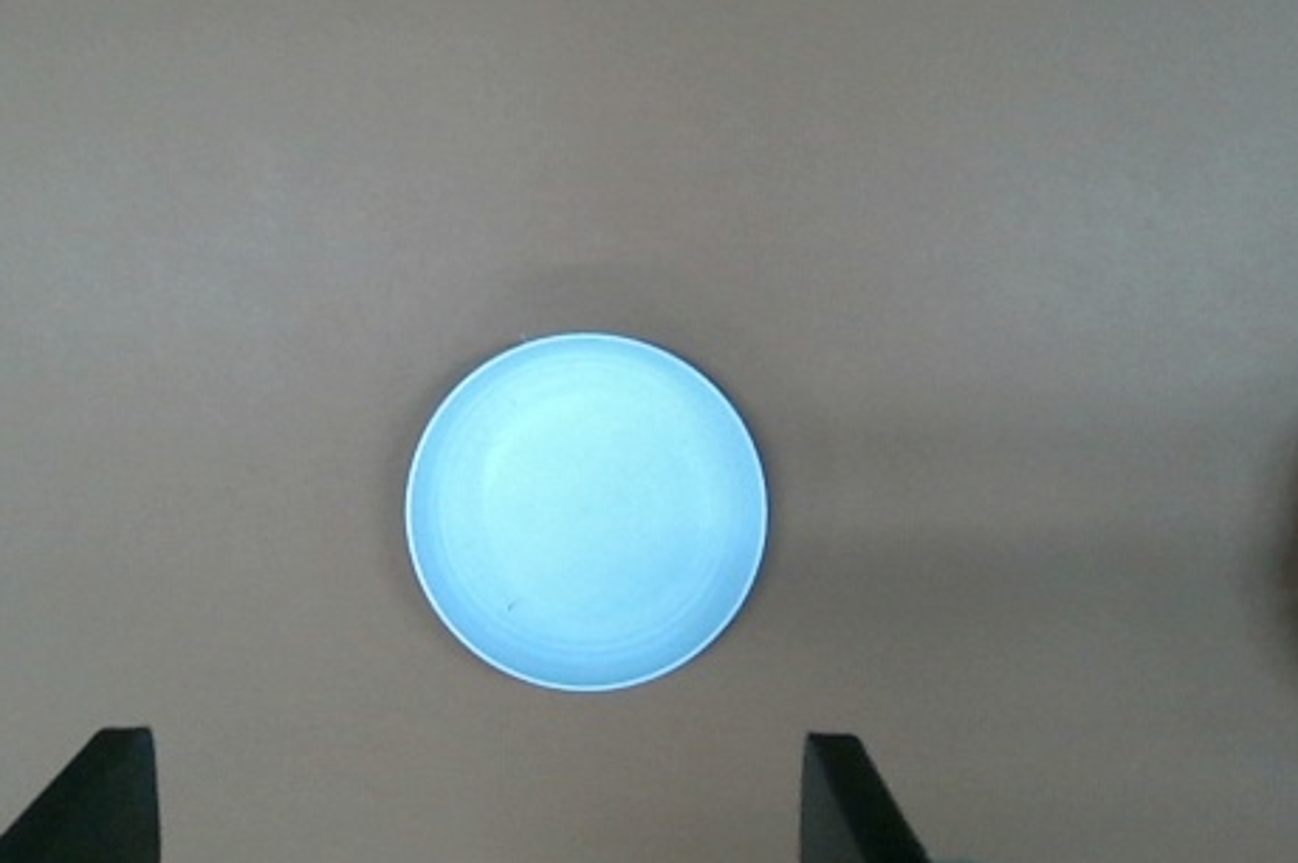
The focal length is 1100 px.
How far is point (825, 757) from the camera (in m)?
0.14
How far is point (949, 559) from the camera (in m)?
0.62
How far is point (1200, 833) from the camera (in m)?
0.63
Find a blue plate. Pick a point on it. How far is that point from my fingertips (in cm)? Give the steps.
Where the fingertips would meet: at (479, 797), depth ≈ 16.4 cm
Blue plate: at (585, 483), depth ≈ 62.0 cm
Forward = object depth - fingertip depth = 62.0 - 16.4 = 45.6 cm
Right of the fingertips ≈ 3.2 cm
Down from the fingertips ≈ -0.6 cm
Distance = √(forward² + right² + down²) = √(45.6² + 3.2² + (-0.6)²) = 45.7 cm
